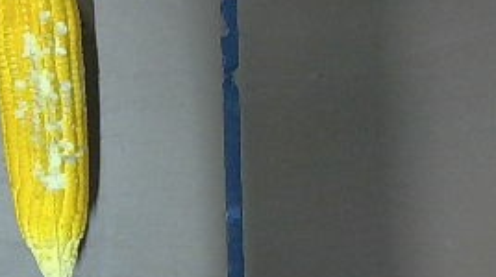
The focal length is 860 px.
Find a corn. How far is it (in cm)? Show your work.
Pixel: (36, 43)
Opposite edges: (2, 134), (85, 128)
Size in pixels = √((85 - 2)² + (134 - 128)²) = 83 px
True size ≈ 4.6 cm
Distance from the camera = focal length × true size / size in pixels = 860 × 4.6 / 83 = 47.7 cm
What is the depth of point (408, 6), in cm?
49.6
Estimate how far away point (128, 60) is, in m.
0.505
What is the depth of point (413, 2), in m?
0.495
